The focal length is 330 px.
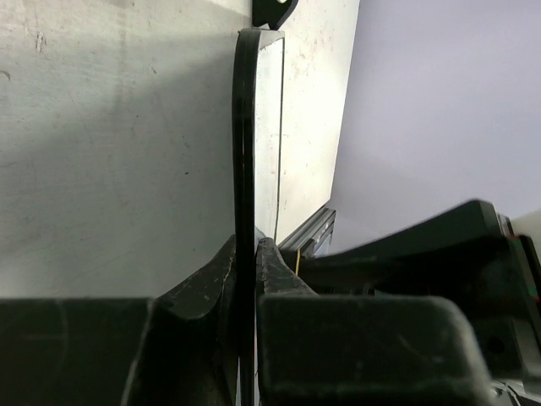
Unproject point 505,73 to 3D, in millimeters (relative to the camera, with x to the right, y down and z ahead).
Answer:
(460, -254, 626)

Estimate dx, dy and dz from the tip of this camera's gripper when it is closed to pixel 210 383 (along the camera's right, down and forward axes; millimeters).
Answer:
(-6, 19, -82)

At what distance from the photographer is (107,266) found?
190mm

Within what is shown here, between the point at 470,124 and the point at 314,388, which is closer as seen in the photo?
the point at 314,388

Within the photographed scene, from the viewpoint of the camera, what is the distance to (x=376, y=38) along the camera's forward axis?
0.690 m

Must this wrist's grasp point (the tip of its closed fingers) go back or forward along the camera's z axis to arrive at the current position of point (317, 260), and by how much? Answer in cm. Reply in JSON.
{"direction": "forward", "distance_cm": 4.6}

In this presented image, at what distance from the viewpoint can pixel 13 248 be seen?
139 mm

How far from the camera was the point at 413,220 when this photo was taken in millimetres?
761

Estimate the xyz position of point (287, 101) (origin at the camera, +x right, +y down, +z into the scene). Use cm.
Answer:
(2.8, -12.5, 39.4)

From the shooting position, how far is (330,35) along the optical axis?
0.503 meters

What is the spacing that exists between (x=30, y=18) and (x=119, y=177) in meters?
0.081

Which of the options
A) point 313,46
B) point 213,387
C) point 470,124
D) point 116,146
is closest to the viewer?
point 213,387

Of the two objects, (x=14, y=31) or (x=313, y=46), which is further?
(x=313, y=46)

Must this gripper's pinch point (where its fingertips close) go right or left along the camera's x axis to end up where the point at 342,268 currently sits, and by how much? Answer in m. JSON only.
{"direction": "right", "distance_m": 0.051}

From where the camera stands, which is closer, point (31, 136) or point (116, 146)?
point (31, 136)

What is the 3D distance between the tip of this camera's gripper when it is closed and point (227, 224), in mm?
172

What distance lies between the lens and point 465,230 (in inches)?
6.24

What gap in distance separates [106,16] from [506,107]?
736mm

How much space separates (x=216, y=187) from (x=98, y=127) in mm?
130

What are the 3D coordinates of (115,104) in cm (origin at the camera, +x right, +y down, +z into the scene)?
(-7.7, -5.3, 17.1)

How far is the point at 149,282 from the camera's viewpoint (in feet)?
0.745

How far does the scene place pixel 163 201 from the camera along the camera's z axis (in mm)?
224

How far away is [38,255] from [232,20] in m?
0.210

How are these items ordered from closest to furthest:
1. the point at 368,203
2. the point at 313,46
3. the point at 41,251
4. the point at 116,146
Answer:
1. the point at 41,251
2. the point at 116,146
3. the point at 313,46
4. the point at 368,203

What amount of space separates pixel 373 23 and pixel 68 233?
0.731 meters

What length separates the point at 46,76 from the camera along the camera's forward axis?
13.7cm

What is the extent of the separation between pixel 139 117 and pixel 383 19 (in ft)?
2.201
